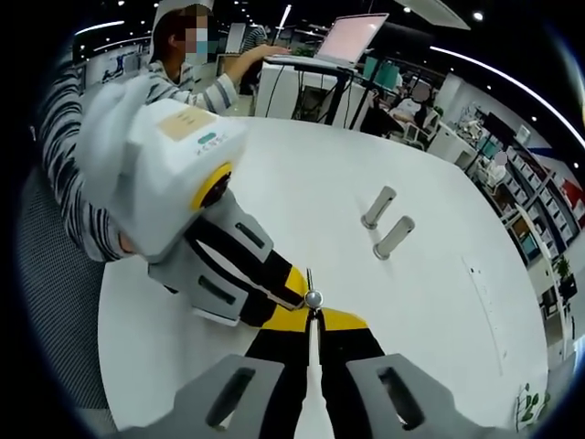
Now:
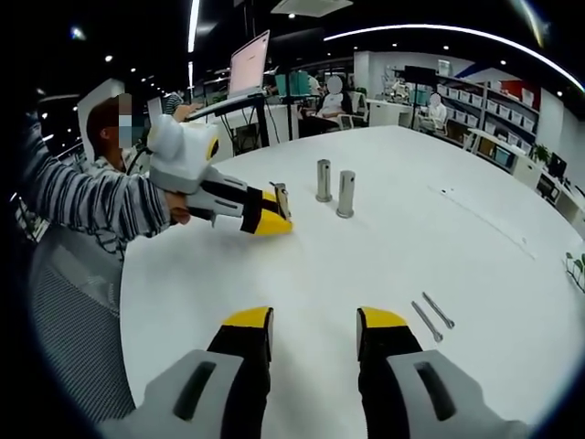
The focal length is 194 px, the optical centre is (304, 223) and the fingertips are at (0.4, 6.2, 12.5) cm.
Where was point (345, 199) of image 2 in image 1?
[390, 242]
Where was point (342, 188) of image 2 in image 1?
[393, 230]
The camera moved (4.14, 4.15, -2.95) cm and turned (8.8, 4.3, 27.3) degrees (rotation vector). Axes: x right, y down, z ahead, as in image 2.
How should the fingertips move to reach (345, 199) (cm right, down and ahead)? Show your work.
Same point in image 1: (390, 242)
Lens distortion: too large to triangulate
Depth ≈ 25.4 cm
Right of the camera = (x - centre x) · depth / focal length = (345 - 304) · 25.4 / 194 = 5.4 cm
Down from the camera = (y - centre y) · depth / focal length = (199 - 223) · 25.4 / 194 = -3.1 cm
From the fingertips = (right, down, depth) - fingertips = (5.4, -3.1, 25.4) - (0.4, 6.2, 12.5) = (5.0, -9.3, 12.9) cm
Is that point where the fingertips would close? no
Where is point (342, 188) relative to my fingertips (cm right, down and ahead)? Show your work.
Same point in image 1: (393, 230)
Lens distortion: too large to triangulate
Depth ≈ 24.7 cm
Right of the camera ≈ 5.0 cm
Down from the camera ≈ -4.5 cm
From the fingertips = (right, down, depth) - fingertips = (5.0, -4.5, 24.7) - (0.4, 6.2, 12.5) = (4.6, -10.7, 12.2) cm
Is that point where the fingertips would close? no
